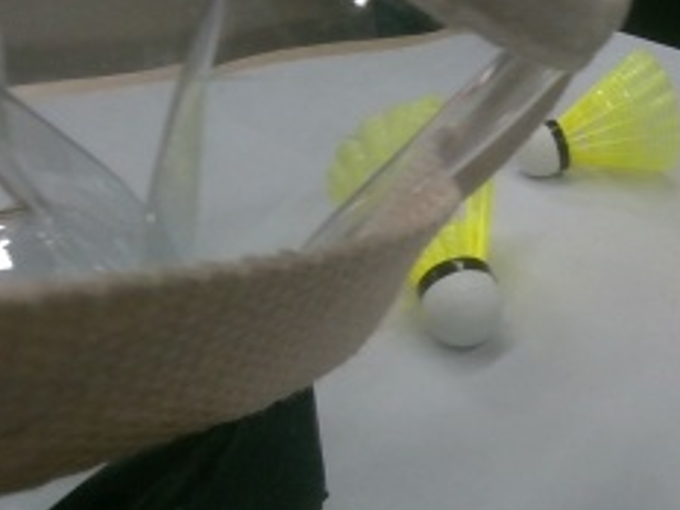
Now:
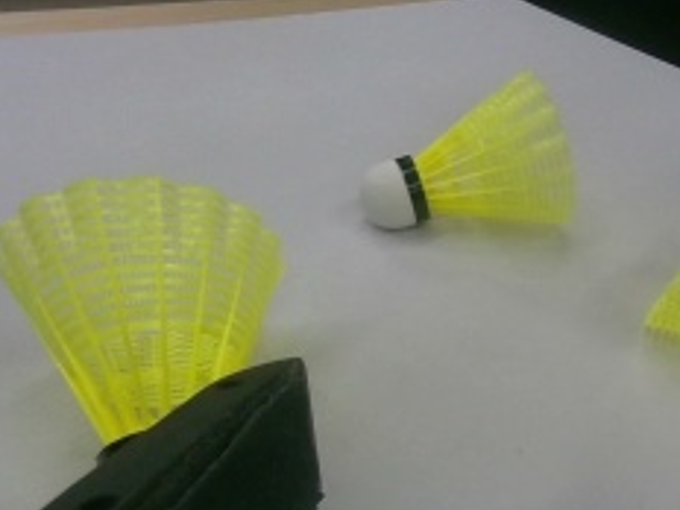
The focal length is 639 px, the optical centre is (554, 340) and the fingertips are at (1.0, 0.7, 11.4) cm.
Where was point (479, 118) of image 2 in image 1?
[605, 86]
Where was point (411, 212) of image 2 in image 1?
[557, 160]
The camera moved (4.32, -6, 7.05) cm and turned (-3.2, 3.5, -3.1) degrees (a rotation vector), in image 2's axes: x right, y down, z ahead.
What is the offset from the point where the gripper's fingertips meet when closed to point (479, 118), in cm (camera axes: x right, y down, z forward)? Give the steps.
Same point in image 1: (605, 86)
Lens distortion: small
With the camera's turn undone = (605, 86) rotated by (3.2, -3.5, 3.1) degrees = (582, 47)
Parallax in x = 582 − 479 = 103 px
Pixels from centre = 582 − 554 = 28 px
Depth = (focal length × move right − pixels from centre × move ahead) ÷ parallax = (639 × 4.32 − 28 × 7.05) ÷ 103 = (2760.48 − 197.4) ÷ 103 = 2563.08 ÷ 103 = 24.9 cm
Right of the camera = (x − centre x) × depth ÷ focal length = (479 − 554) × 24.9 ÷ 639 = -2.9 cm
Down from the camera = (y − centre y) × depth ÷ focal length = (118 − 340) × 24.9 ÷ 639 = -8.7 cm
Offset = (right, down, depth) − fingertips = (-2.9, -8.7, 24.9) − (1.0, 0.7, 11.4) = (-3.9, -9.4, 13.5) cm
Would closing now pinch that exact spot? no
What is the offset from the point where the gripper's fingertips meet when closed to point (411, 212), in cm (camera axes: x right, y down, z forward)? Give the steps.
Same point in image 1: (557, 160)
Lens distortion: small
With the camera's turn undone = (557, 160) rotated by (3.2, -3.5, 3.1) degrees = (529, 120)
Parallax in x = 529 − 411 = 118 px
Pixels from centre = 529 − 554 = -25 px
Depth = (focal length × move right − pixels from centre × move ahead) ÷ parallax = (639 × 4.32 − (-25) × 7.05) ÷ 118 = (2760.48 − (-176.25)) ÷ 118 = 2936.73 ÷ 118 = 24.9 cm
Right of the camera = (x − centre x) × depth ÷ focal length = (411 − 554) × 24.9 ÷ 639 = -5.6 cm
Down from the camera = (y − centre y) × depth ÷ focal length = (212 − 340) × 24.9 ÷ 639 = -5.0 cm
Offset = (right, down, depth) − fingertips = (-5.6, -5.0, 24.9) − (1.0, 0.7, 11.4) = (-6.6, -5.7, 13.5) cm
Would closing now pinch that exact spot? no
